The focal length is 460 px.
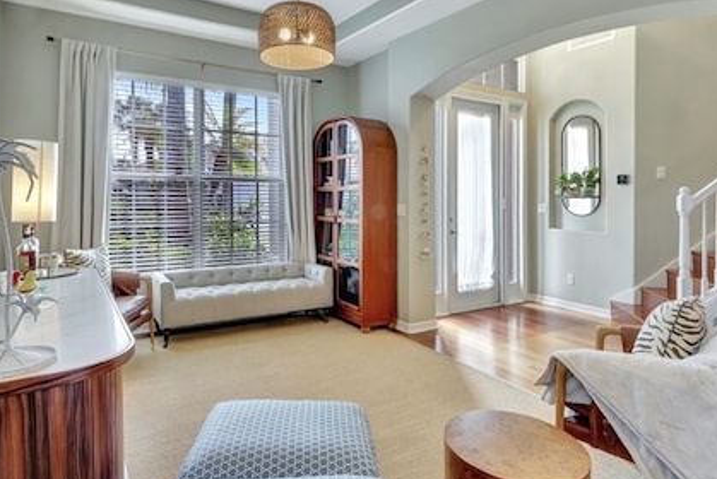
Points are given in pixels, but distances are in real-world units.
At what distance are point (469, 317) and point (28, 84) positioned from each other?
190 inches

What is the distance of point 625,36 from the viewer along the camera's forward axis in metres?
4.89

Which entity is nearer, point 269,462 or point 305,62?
point 269,462

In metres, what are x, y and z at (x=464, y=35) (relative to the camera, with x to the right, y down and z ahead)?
(0.85, -1.67, 3.67)

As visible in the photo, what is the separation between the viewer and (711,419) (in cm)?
153

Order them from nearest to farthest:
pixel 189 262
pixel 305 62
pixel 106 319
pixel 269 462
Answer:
pixel 269 462, pixel 106 319, pixel 305 62, pixel 189 262

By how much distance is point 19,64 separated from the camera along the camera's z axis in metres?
3.66

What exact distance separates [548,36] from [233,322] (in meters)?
3.70

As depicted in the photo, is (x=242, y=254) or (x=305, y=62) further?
(x=242, y=254)

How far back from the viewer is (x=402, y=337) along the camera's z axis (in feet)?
14.5

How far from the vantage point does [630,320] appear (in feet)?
14.1

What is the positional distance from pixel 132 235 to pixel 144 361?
1312 millimetres

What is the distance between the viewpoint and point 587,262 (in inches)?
213

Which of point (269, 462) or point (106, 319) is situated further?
point (106, 319)

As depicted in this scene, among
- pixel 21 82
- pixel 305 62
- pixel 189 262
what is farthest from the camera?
pixel 189 262

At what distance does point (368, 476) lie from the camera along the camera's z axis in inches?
58.7

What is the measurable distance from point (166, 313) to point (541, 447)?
3.31m

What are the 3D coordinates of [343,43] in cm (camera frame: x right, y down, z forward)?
(-17, -200, 455)

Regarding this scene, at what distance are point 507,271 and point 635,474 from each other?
3.69m

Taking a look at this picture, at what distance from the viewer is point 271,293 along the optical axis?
449 cm

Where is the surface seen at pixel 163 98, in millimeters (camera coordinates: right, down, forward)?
(-1934, -1400, 4376)

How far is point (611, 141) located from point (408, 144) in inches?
94.1

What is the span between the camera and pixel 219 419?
1.76 m
